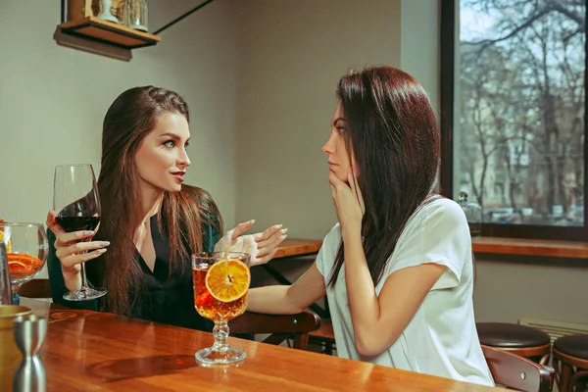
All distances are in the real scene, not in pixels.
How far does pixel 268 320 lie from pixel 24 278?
1.72 ft

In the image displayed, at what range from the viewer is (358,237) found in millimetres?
1218

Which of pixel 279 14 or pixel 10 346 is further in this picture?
pixel 279 14

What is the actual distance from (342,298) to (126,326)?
1.53 ft

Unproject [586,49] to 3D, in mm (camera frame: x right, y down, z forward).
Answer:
(1460, -731, 2926)

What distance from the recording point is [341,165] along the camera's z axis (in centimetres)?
134

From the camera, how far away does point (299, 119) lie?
3479mm

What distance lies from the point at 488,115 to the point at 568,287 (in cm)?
102

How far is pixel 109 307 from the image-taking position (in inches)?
60.6

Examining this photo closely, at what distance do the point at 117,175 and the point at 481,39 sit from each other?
2.31 m

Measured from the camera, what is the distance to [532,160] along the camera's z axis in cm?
310

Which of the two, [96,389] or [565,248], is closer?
[96,389]

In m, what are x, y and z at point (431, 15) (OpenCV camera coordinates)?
(0.77, -1.02, 3.29)

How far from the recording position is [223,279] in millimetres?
875

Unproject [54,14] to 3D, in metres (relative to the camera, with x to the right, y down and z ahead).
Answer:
(-1.07, -0.81, 2.61)

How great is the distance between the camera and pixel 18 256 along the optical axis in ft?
3.46

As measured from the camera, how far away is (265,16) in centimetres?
363

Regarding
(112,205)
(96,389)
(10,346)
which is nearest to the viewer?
(10,346)

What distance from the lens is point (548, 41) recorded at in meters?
3.04

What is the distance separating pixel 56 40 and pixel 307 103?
4.62 ft

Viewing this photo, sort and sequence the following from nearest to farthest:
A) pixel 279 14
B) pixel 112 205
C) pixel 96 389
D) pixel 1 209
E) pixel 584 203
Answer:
pixel 96 389 < pixel 112 205 < pixel 1 209 < pixel 584 203 < pixel 279 14

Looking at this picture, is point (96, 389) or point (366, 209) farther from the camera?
point (366, 209)

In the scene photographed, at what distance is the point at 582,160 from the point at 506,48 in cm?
72
